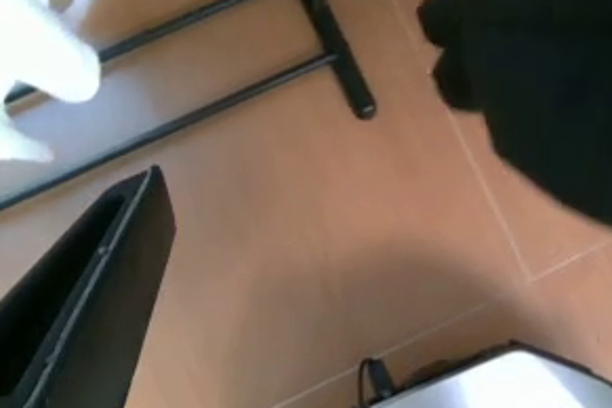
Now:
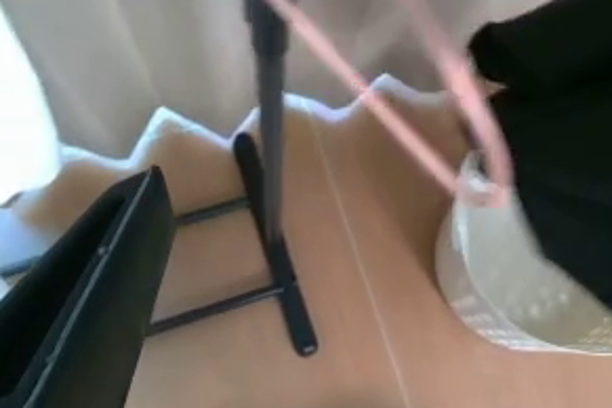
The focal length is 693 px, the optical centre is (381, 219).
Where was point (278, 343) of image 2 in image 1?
[337, 107]
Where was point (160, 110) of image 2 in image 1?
out of view
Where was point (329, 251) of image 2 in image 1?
[374, 16]
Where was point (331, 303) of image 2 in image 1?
[382, 66]
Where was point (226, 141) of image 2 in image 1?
out of view
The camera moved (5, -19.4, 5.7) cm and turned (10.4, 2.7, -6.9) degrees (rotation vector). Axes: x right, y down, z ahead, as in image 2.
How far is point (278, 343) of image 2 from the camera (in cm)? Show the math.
In image 1: (337, 107)
Lens distortion: small
With the camera's turn undone = (337, 107) rotated by (-10.4, -2.7, 6.9) degrees = (311, 227)
Shift in y = 227 - 343 = -116 px
Pixels from centre = 227 - 219 = 8 px
Depth = (focal length · move down - pixels from centre · move ahead) / shift = (693 · (-19.4) - 8 · 5.7) / (-116) = (-13444.2 - 45.6) / (-116) = -13489.8 / (-116) = 116.3 cm
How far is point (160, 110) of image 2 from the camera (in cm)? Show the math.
In image 1: out of view, so can't triangulate
Depth by eye ≈ 117.8 cm
